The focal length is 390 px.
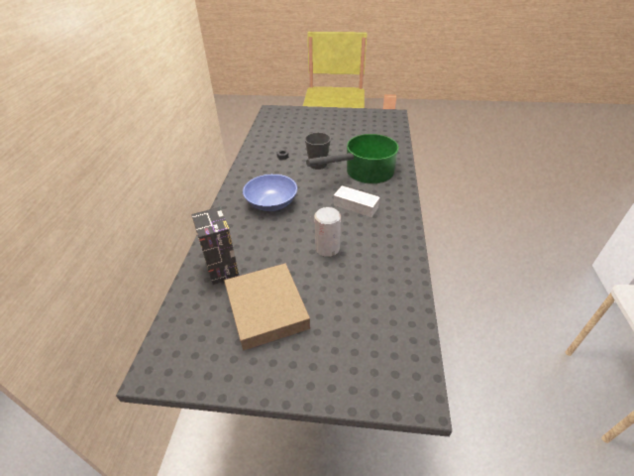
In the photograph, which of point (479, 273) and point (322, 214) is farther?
point (479, 273)

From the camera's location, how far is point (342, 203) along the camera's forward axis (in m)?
1.183

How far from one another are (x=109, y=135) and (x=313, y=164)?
0.567 metres

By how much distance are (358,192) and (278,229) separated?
26.8 cm

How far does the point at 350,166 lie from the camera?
1294mm

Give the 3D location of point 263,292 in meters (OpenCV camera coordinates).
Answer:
(-0.126, 0.126, 0.902)

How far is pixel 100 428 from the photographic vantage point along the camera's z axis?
1.091m

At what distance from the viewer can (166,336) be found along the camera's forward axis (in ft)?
2.834

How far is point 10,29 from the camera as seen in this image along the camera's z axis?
28.96 inches

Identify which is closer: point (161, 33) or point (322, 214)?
point (322, 214)

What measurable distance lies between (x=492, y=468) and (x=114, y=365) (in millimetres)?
1383

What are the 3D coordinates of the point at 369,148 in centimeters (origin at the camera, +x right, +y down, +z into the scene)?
(18.5, -31.9, 138.1)

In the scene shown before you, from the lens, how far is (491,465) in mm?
1463

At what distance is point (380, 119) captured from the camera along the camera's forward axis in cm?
163.8

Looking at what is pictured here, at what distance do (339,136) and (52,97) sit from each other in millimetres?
963

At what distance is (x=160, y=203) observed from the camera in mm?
1351

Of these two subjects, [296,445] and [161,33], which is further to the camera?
[296,445]
